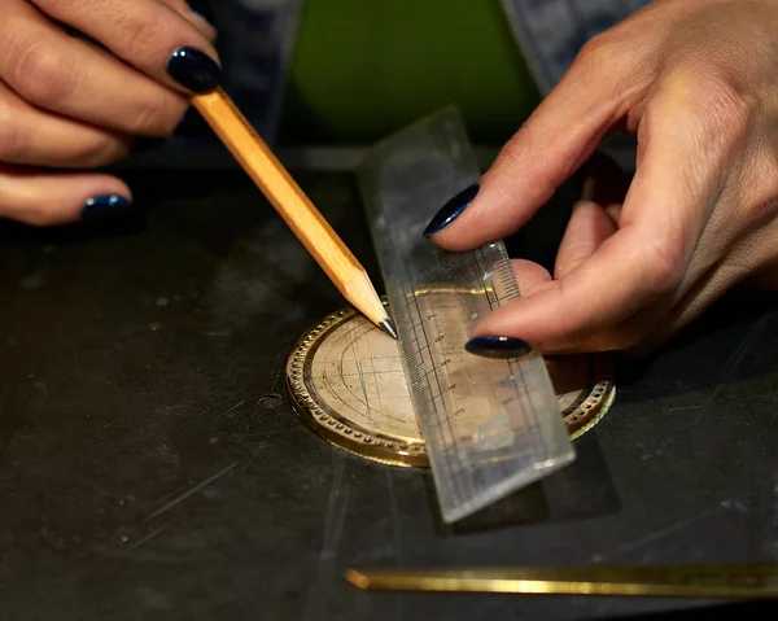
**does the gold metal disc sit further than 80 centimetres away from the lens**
Nope.

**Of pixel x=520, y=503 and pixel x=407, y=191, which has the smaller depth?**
pixel x=520, y=503

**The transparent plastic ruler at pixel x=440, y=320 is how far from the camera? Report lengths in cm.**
33

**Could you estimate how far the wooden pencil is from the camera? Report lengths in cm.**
35

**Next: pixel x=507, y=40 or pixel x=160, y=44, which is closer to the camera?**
pixel x=160, y=44

